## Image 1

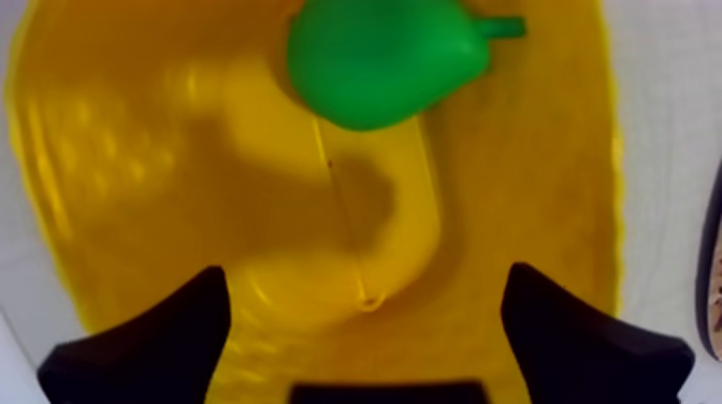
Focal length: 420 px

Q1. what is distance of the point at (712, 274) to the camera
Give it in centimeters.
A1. 22.5

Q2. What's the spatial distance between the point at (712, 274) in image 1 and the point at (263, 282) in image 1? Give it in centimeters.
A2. 31.8

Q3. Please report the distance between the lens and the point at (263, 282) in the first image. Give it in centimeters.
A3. 22.1

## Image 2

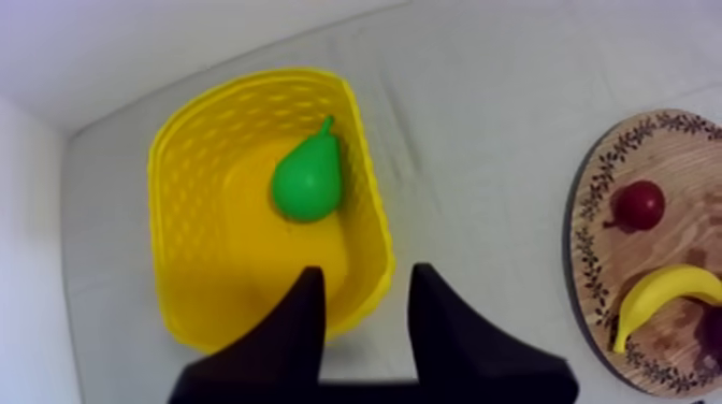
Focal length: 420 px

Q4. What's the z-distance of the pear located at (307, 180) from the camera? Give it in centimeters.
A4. 35.4

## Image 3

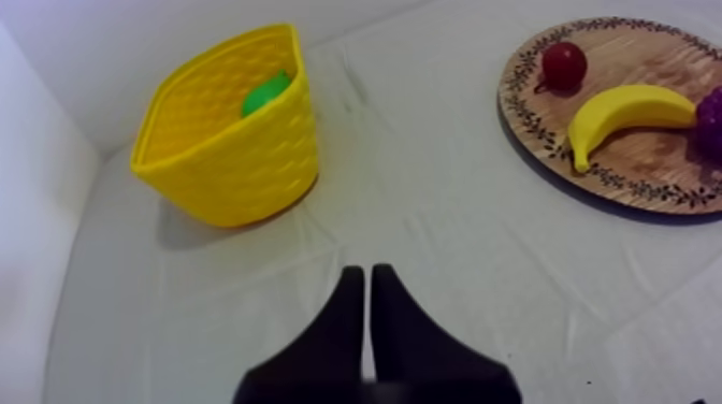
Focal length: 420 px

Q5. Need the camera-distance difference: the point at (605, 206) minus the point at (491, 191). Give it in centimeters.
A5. -5.3

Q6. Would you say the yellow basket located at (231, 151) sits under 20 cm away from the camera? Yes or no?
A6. No.

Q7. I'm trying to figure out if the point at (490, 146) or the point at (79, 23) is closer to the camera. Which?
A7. point at (490, 146)

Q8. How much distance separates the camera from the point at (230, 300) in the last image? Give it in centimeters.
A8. 36.7

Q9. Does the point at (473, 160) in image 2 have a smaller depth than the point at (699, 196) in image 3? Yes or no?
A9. No.

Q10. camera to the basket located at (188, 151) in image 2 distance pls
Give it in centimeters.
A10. 36.1

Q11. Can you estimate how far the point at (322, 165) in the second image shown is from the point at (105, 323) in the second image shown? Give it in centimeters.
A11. 33.6

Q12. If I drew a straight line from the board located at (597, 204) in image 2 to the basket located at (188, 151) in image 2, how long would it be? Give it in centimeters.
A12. 39.9

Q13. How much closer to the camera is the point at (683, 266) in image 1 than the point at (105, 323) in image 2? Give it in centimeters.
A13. 18.8

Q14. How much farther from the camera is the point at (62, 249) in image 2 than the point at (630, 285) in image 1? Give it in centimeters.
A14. 22.1

